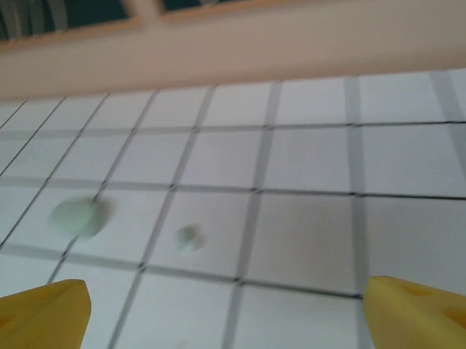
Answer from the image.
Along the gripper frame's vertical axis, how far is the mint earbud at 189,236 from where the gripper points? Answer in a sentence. In gripper coordinates, the vertical correction needed to align with the mint earbud at 189,236 is 114 millimetres down.
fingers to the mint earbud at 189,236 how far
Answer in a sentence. The mint earbud at 189,236 sits 218 millimetres from the gripper's fingertips.
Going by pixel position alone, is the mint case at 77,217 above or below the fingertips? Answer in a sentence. In the image, the mint case at 77,217 is above the fingertips.
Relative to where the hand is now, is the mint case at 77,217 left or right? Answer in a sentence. Aligning the TCP with the mint case at 77,217 requires a shift to the left.
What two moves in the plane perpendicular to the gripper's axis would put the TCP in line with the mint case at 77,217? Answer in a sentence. In the end effector's frame, pointing the fingers straight at the mint case at 77,217 calls for a shift of 158 millimetres left and 110 millimetres down.
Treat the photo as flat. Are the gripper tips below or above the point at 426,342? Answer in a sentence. In the photo, the gripper tips are above the point at 426,342.
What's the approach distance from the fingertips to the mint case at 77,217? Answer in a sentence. To be level with the mint case at 77,217, the gripper must still advance 211 millimetres.
